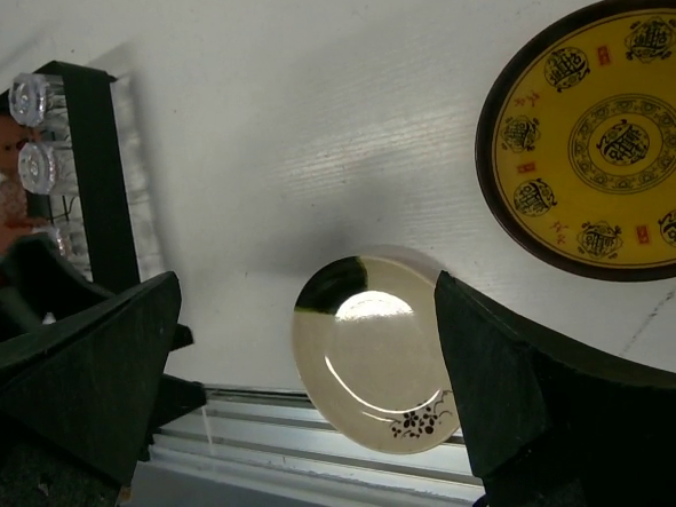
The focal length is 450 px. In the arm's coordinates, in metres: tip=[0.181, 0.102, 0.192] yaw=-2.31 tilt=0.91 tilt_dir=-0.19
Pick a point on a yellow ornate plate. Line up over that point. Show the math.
Yellow ornate plate: pixel (578, 141)
Where the gripper would land: (470, 226)
Error right in the image ≈ 0.061 m
Error up in the image ≈ 0.055 m
Image right, in the arm's axes = (cos(yaw), sin(yaw)) = (cos(-2.31), sin(-2.31)) = (-0.674, -0.739)
Image up, in the arm's axes = (-sin(yaw), cos(yaw)) = (0.739, -0.674)
Move = error right × image right + error up × image up = 0.061 × (-0.674, -0.739) + 0.055 × (0.739, -0.674) = (0.000, -0.082) m
Target = tip + move = (0.181, 0.102) + (0.000, -0.082) = (0.181, 0.020) m
Distance to move = √(0.000² + (-0.082)²) = 0.082 m
Already lined up (within 0.02 m)? 0.082 ≥ 0.02, so no
